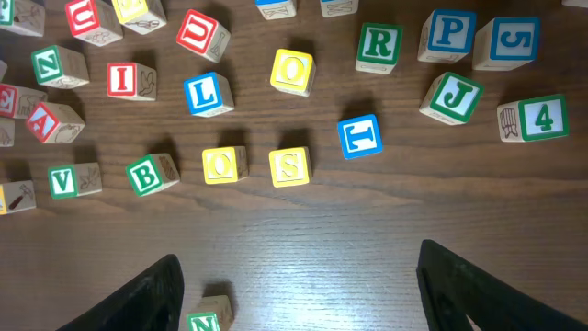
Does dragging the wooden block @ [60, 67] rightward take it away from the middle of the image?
No.
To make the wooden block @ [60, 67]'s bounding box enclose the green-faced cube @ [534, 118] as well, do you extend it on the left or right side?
Right.
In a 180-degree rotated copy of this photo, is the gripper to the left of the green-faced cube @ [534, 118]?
No.
